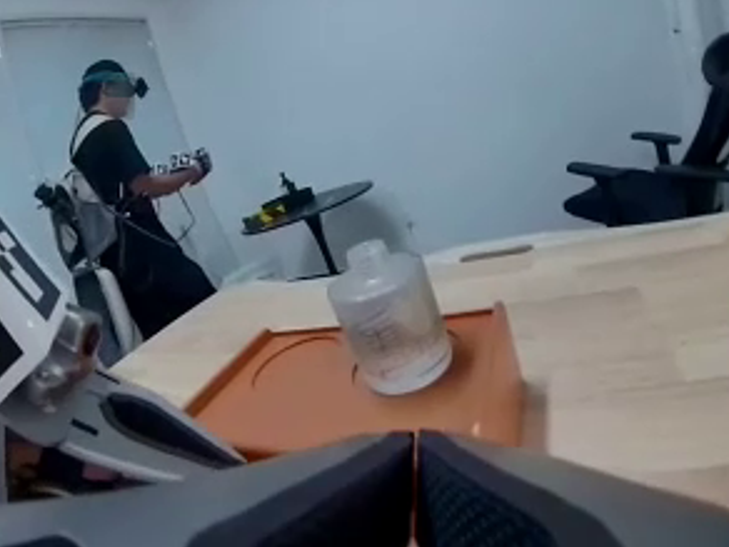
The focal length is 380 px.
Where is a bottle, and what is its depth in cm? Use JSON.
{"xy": [388, 310], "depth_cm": 22.3}
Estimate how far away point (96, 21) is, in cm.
173.3
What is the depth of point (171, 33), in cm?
219.9
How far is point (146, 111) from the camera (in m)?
2.084
